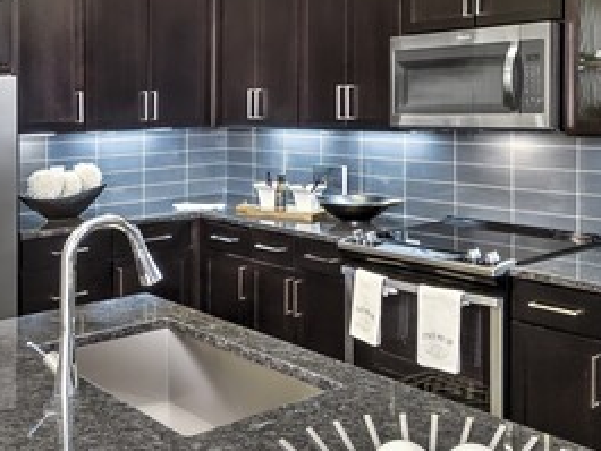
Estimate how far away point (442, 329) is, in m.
3.740
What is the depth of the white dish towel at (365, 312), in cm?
408.6
